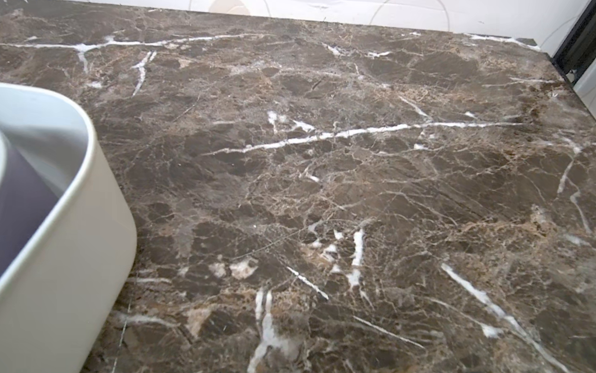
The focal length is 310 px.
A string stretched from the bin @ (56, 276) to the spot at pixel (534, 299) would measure 239 mm.
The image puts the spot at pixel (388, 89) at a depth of 304 mm.
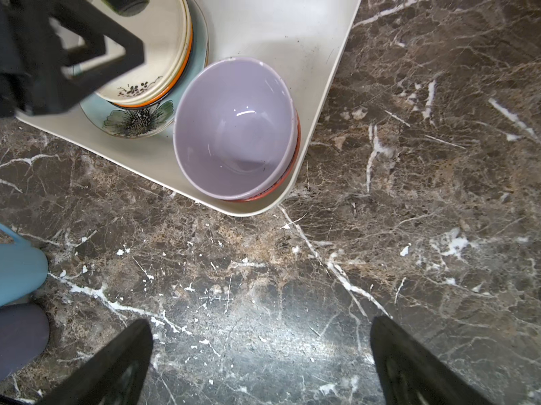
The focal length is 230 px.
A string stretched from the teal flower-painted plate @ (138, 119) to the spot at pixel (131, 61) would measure 144 mm.
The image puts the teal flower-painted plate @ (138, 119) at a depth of 293 mm.
